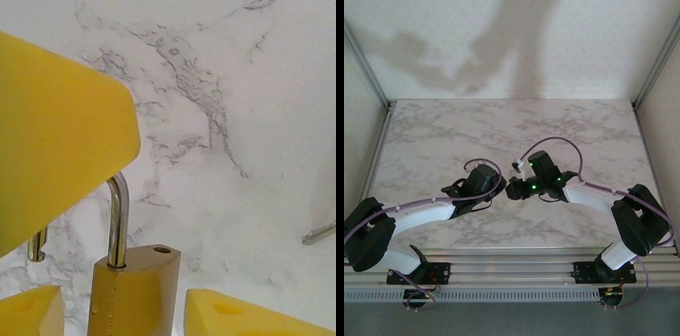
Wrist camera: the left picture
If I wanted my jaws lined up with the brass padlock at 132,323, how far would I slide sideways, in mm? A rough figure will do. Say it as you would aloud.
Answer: right: two millimetres
